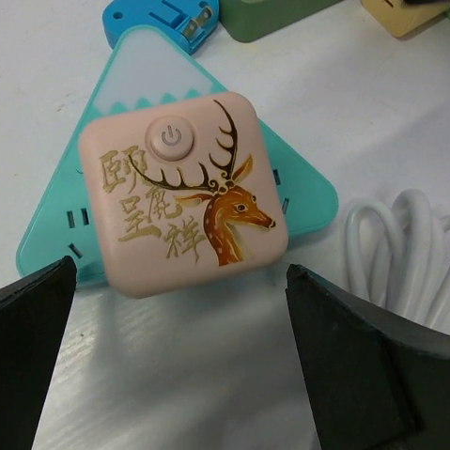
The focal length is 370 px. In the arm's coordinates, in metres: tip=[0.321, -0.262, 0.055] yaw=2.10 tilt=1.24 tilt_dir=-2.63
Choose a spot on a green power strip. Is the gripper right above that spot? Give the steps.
Green power strip: pixel (249, 19)
Where the gripper would land: (180, 271)
Offset right in the image ≈ 0.037 m
Offset up in the image ≈ 0.161 m
Image right, in the arm's axes = (cos(yaw), sin(yaw)) = (cos(2.10), sin(2.10)) = (-0.505, 0.863)
Image up, in the arm's axes = (-sin(yaw), cos(yaw)) = (-0.863, -0.505)
Move = offset right * image right + offset up * image up = 0.037 * (-0.505, 0.863) + 0.161 * (-0.863, -0.505) = (-0.158, -0.049) m
Goal = tip + move = (0.321, -0.262) + (-0.158, -0.049) = (0.163, -0.311) m
Distance to move = sqrt((-0.158)^2 + (-0.049)^2) = 0.165 m
Lined up (within 0.02 m)? 0.165 >= 0.02, so no
